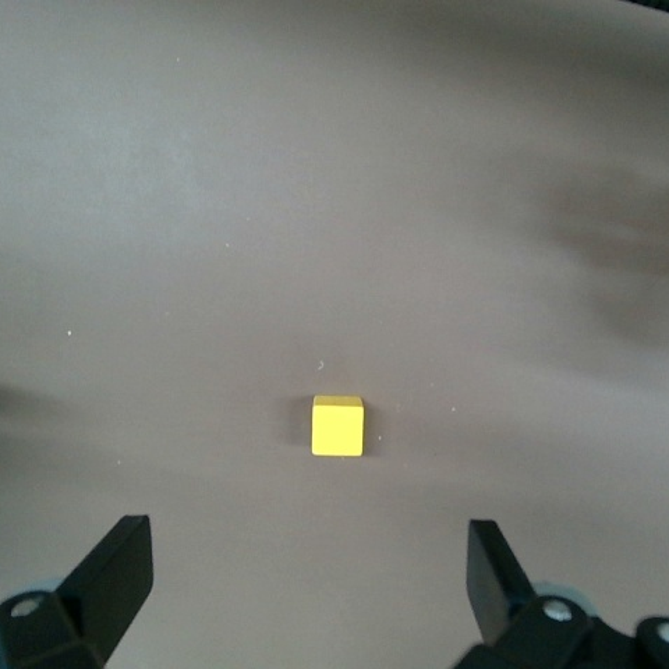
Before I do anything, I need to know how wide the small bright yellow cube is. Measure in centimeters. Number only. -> 5
